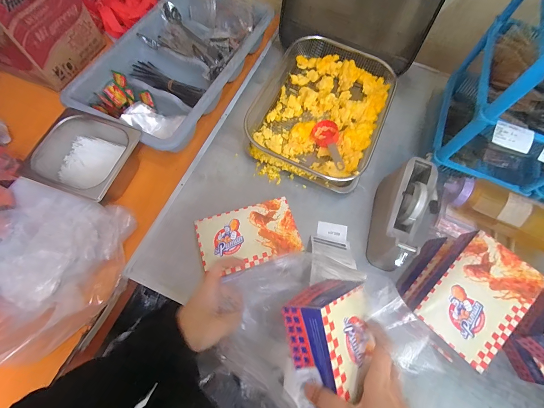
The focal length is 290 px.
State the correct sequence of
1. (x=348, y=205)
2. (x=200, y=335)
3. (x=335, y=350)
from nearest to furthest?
(x=335, y=350)
(x=200, y=335)
(x=348, y=205)

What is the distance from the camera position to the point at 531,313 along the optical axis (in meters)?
0.479

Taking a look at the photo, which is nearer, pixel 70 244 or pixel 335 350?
pixel 335 350

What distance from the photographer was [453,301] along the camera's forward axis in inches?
16.97

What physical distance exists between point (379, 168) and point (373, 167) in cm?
1.3

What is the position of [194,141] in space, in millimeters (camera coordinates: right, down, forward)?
(-182, -149, 665)

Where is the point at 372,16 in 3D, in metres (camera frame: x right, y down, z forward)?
(0.271, -0.512, 0.749)

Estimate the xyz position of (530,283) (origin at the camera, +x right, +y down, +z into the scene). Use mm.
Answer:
(376, 115, 428)

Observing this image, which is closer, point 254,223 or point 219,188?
point 254,223

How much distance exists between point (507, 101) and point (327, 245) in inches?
14.55

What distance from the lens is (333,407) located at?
0.948 ft

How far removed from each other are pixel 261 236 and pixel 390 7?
2.265ft

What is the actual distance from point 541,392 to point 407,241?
0.321 m

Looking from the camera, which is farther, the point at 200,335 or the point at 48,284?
the point at 48,284

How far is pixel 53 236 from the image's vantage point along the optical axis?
525 millimetres

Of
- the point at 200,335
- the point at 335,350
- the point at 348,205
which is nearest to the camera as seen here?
the point at 335,350

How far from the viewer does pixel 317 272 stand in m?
0.498

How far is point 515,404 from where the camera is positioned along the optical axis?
0.494 meters

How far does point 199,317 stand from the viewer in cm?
35.4

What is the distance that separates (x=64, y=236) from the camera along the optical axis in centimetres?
52.5

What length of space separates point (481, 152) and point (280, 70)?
0.504 m

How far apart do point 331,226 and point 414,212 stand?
0.155 m

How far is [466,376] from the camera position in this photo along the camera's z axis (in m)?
0.496
